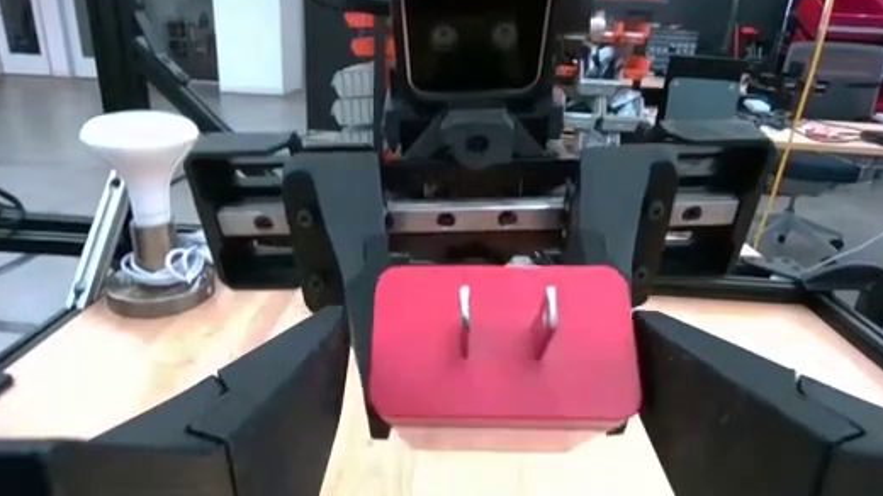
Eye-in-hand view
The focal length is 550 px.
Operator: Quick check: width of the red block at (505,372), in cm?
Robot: 2.8
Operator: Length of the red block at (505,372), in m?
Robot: 0.045
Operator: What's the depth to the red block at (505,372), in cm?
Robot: 9.3
